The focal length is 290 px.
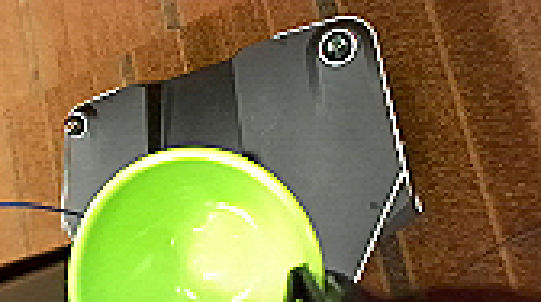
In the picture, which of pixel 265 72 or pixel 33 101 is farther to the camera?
pixel 33 101

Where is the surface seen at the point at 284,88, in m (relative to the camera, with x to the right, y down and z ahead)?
(0.024, -0.098, 0.453)

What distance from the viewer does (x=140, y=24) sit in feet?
2.964

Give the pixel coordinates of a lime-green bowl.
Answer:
(194,229)

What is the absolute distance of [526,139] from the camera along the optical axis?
0.598 m

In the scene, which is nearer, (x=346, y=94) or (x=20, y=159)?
(x=346, y=94)

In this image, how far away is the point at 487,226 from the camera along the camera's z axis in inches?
24.14

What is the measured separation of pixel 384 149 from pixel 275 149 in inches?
6.19

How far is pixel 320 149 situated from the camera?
0.429 m

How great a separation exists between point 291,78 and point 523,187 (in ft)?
1.785

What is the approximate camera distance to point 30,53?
1.051 meters

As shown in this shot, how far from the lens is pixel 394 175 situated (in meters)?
0.387

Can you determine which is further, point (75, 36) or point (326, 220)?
point (75, 36)

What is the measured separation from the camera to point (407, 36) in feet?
2.160

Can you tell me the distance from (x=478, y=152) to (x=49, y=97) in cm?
129.4

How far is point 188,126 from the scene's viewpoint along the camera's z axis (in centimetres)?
55.3

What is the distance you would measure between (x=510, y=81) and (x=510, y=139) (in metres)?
0.122

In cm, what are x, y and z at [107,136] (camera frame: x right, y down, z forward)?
(-32.0, -2.9, 57.5)
